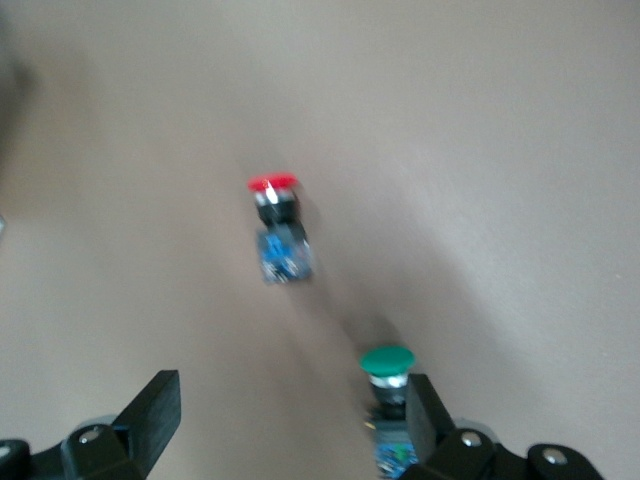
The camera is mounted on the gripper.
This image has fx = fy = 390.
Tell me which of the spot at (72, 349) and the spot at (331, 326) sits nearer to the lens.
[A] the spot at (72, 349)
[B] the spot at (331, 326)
[B]

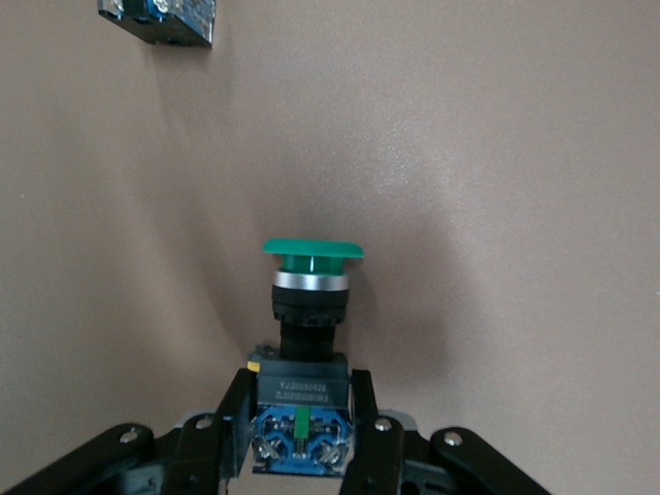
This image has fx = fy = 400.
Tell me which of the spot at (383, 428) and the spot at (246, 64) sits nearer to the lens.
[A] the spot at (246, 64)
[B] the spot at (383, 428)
[B]

